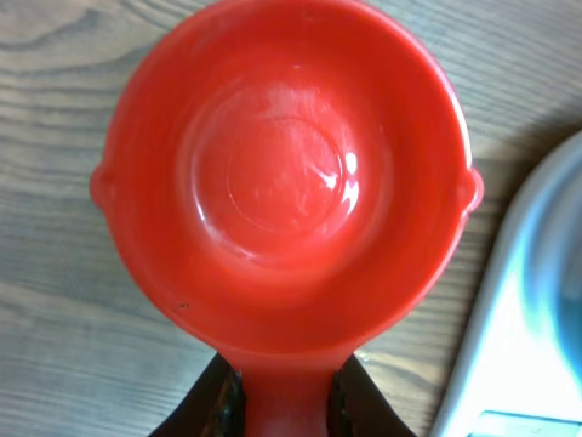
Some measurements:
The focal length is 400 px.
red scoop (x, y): (286, 193)
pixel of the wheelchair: Wheelchair not visible.
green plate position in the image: Green plate not found.
